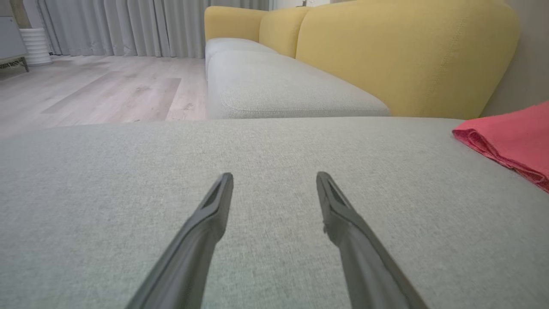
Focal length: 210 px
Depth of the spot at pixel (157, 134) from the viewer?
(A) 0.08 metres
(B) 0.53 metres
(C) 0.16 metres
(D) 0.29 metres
D
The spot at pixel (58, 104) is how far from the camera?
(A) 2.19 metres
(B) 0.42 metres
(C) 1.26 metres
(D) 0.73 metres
C
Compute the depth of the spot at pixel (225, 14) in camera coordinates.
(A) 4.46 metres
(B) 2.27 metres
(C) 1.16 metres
B
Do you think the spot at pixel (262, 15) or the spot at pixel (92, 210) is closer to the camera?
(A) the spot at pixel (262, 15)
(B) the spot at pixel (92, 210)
B
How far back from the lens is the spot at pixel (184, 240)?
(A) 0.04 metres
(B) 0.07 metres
B
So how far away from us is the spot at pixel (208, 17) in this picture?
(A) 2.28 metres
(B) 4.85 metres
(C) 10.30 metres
A
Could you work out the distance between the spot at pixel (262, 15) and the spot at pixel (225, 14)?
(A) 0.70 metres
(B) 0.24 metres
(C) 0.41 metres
C
